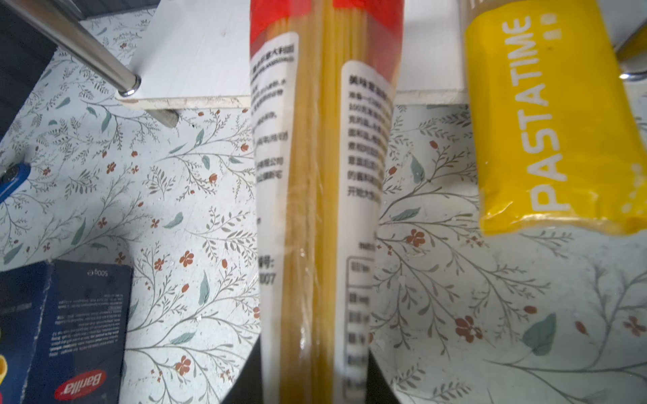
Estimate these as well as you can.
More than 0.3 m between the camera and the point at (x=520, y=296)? no
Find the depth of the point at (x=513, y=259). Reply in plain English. Approximately 0.191 m.
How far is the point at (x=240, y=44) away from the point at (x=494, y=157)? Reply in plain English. Around 0.265 m.
